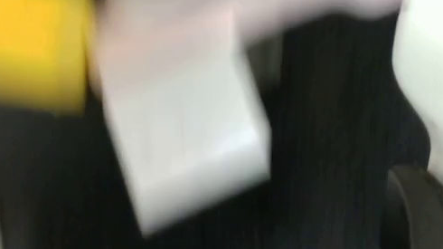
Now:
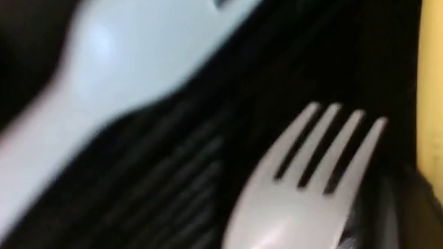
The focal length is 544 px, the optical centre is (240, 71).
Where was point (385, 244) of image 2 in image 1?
on the gripper
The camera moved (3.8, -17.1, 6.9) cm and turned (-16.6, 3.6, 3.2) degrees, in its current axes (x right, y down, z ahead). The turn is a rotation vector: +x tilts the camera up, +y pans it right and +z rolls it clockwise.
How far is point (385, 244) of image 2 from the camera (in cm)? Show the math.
In image 1: it moves with the camera, so can't triangulate
Depth by eye: about 10.4 cm
